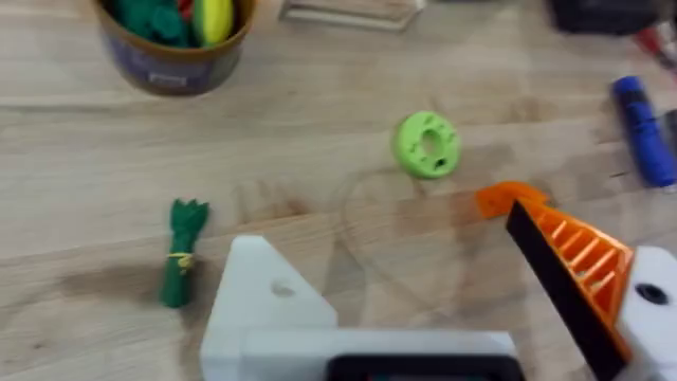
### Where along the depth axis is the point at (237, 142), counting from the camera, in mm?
approx. 421 millimeters

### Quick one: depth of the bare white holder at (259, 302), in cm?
approx. 14.2 centimeters

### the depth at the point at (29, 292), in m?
approx. 0.323 meters

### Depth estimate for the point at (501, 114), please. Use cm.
approx. 58.7 centimeters

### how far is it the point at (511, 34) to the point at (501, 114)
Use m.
approx. 0.154 meters

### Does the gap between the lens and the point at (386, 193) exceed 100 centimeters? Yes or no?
no

